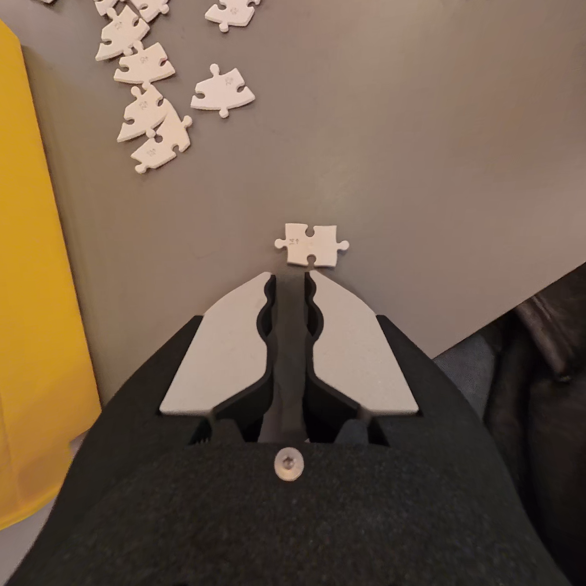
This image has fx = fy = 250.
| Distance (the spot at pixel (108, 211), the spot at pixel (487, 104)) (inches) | 10 |
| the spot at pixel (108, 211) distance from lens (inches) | 6 |
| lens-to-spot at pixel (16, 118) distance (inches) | 6 |
